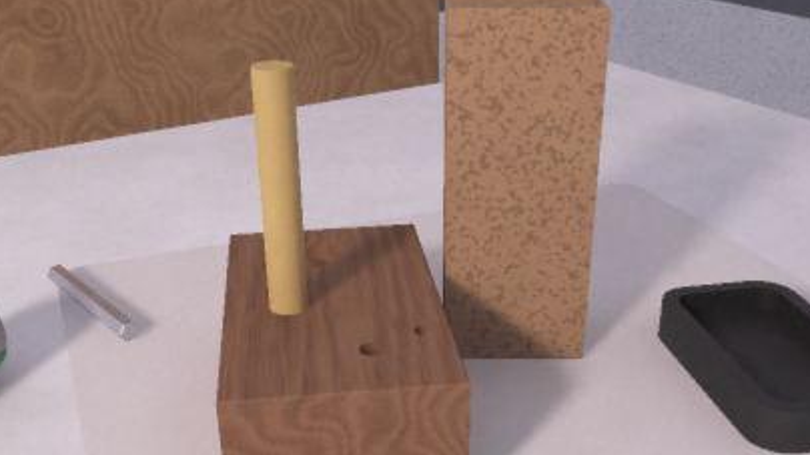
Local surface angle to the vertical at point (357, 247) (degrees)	90 degrees
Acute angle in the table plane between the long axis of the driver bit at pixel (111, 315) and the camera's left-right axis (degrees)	50 degrees
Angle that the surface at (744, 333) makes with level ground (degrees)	0 degrees
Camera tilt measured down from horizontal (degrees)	23 degrees
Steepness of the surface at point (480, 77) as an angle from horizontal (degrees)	90 degrees
